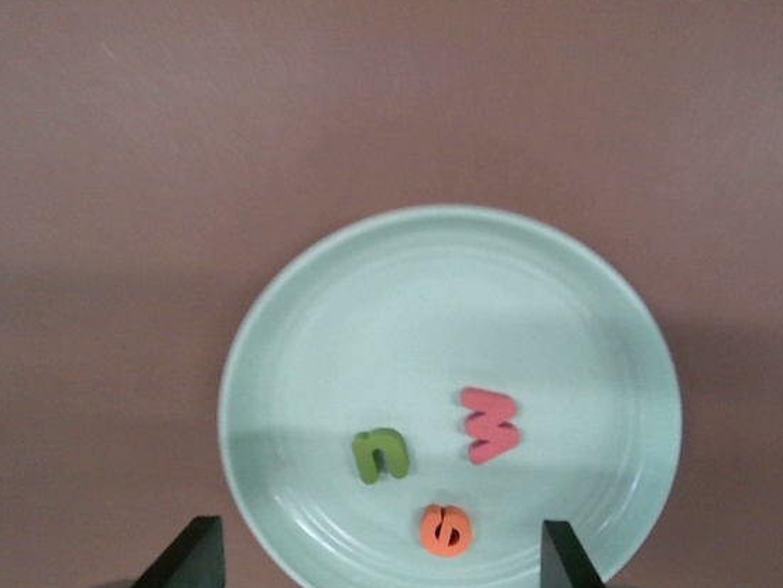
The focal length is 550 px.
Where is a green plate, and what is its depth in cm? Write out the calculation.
Pixel: (417, 304)
Endpoints: (258, 538), (639, 300)
Span in pixels = √((639 - 258)² + (538 - 300)²) = 449 px
Real span ≈ 19.7 cm
Depth = focal length × real span / span in pixels = 550 × 19.7 / 449 = 24.1 cm
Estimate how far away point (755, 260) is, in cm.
23.6
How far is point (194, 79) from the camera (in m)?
0.23
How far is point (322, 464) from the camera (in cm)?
26.0
